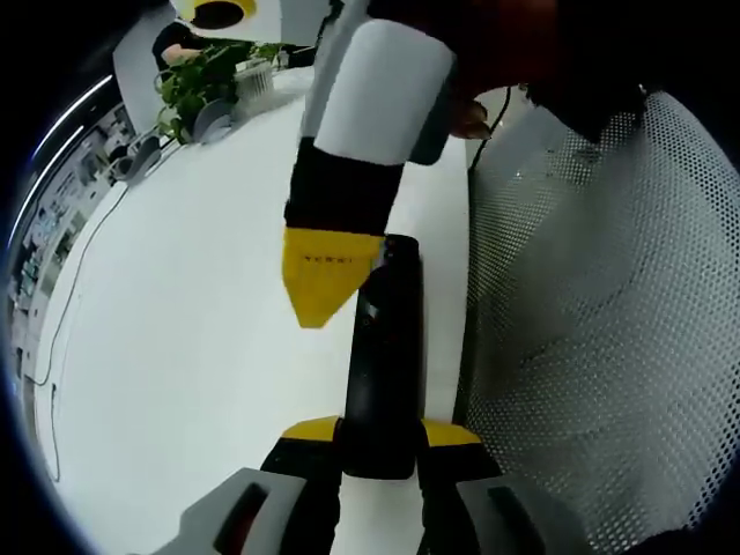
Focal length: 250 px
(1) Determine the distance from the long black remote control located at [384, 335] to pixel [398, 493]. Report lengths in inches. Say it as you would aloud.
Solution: Four inches.
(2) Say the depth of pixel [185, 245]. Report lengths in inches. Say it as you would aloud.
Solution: Seven inches.
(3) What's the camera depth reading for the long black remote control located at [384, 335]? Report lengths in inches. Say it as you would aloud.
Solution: Five inches.
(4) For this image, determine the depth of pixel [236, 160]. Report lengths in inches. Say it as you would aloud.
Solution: Ten inches.
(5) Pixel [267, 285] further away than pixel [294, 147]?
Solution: No.
